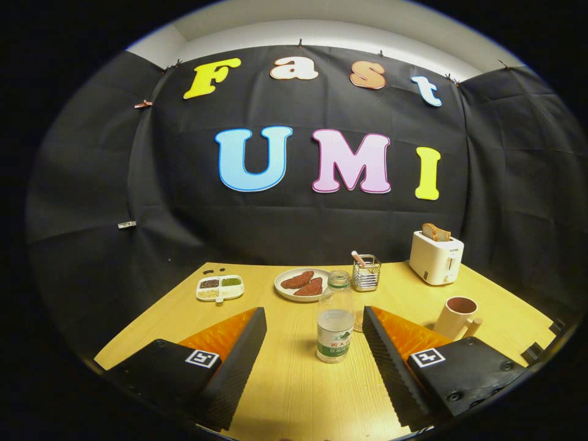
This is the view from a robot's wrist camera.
**Question:** Depth comparison between point column 242, row 371 and the plate seen at column 283, row 291: which is farther? Tell me briefly.
**Answer:** That would be the plate seen at column 283, row 291.

**Question:** how far away is point column 452, row 208 from the camera in this shot
Answer in centimetres. Round it. Tell me briefly.
**Answer:** Maybe 86 cm.

**Question:** What's the distance from my viewpoint to the toaster seen at column 436, row 256? Answer in centimetres. Round it. Tell me briefly.
**Answer:** The toaster seen at column 436, row 256 sits about 50 cm away.

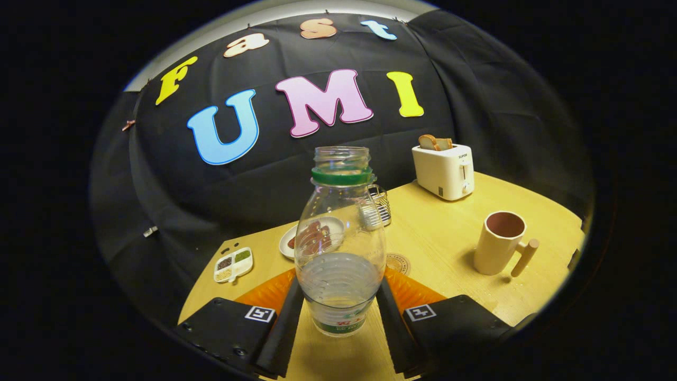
**Question:** Depth comparison between point column 461, row 151 and point column 304, row 198: which is farther? Tell me briefly.
**Answer:** That would be point column 304, row 198.

**Question:** how far away is the white toaster seen at column 444, row 170 from the camera in this shot
Answer in centimetres. Round it. Tell me briefly.
**Answer:** Maybe 43 cm.

**Question:** What's the distance from my viewpoint to point column 416, row 114? Answer in centimetres. Round it. Tell me briefly.
**Answer:** Point column 416, row 114 sits about 73 cm away.

